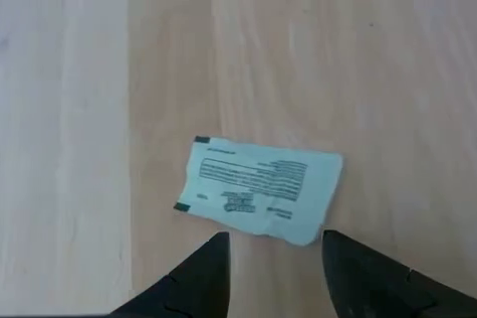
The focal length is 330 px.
Query: Could you tell me the width of the pale green-and-white packet @ [259, 187]? Reply in plain English.
Result: Best guess: 1.3 inches.
Query: What is the depth value of the pale green-and-white packet @ [259, 187]? Reply in plain English.
Result: The depth is 4.9 inches.
